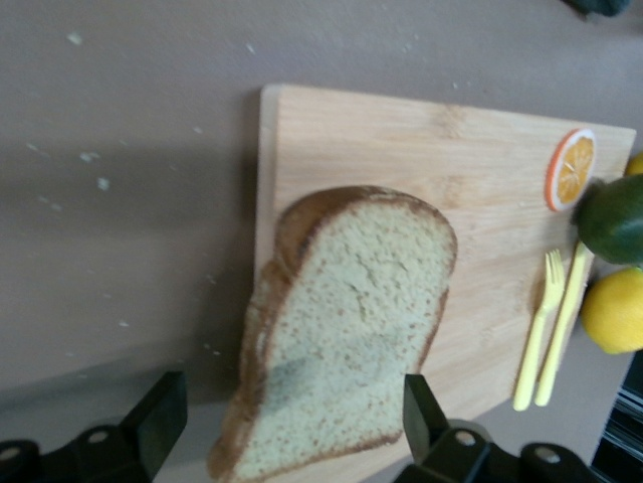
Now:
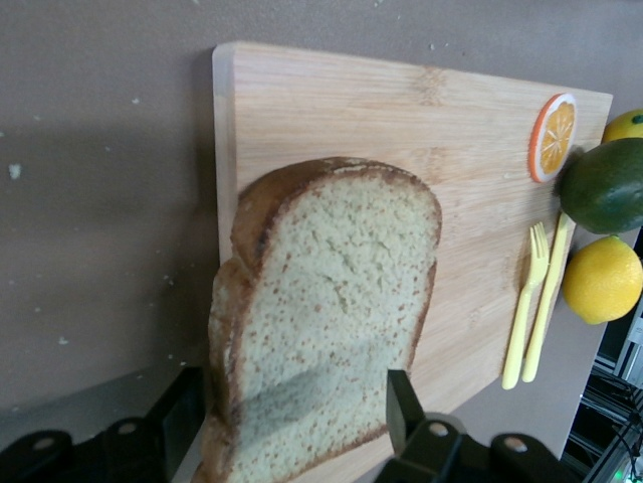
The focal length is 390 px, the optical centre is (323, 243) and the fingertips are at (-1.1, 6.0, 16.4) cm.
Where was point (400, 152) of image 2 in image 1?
[419, 179]
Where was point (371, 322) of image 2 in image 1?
[384, 334]
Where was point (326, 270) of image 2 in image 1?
[352, 279]
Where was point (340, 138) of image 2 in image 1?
[365, 165]
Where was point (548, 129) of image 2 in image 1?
[565, 161]
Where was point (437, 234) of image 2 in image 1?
[452, 264]
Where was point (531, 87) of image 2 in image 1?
[550, 122]
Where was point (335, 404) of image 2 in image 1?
[343, 404]
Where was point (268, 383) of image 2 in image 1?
[290, 372]
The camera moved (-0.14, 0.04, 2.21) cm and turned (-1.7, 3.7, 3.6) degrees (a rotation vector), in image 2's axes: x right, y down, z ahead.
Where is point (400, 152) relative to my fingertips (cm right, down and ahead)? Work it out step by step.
Match in image 1: (419, 179)
Lens distortion: small
With the camera's turn undone = (419, 179) rotated by (1.7, -3.7, -3.6) degrees = (389, 163)
Parallax in x = 389 - 400 = -11 px
Pixels from centre = 389 - 323 = 66 px
Depth = (focal length * move right - pixels from centre * move ahead) / parallax = (390 * (-0.14) - 66 * 2.21) / (-11) = (-54.6 - 145.86) / (-11) = -200.46 / (-11) = 18.2 cm
Right of the camera = (x - centre x) * depth / focal length = (400 - 323) * 18.2 / 390 = 3.6 cm
Down from the camera = (y - centre y) * depth / focal length = (152 - 243) * 18.2 / 390 = -4.2 cm
Offset = (right, down, depth) - fingertips = (3.6, -4.2, 18.2) - (-1.1, 6.0, 16.4) = (4.7, -10.2, 1.8) cm
Is that point where the fingertips would close? no
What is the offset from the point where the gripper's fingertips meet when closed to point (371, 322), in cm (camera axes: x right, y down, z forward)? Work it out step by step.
Match in image 1: (384, 334)
Lens distortion: small
With the camera's turn undone = (384, 334) rotated by (1.7, -3.7, -3.6) degrees = (363, 318)
Parallax in x = 363 - 371 = -8 px, too small to triangulate
Depth by eye ≈ 16.8 cm
Right of the camera = (x - centre x) * depth / focal length = (371 - 323) * 16.8 / 390 = 2.1 cm
Down from the camera = (y - centre y) * depth / focal length = (322 - 243) * 16.8 / 390 = 3.4 cm
Offset = (right, down, depth) - fingertips = (2.1, 3.4, 16.8) - (-1.1, 6.0, 16.4) = (3.2, -2.6, 0.4) cm
Is that point where the fingertips would close? no
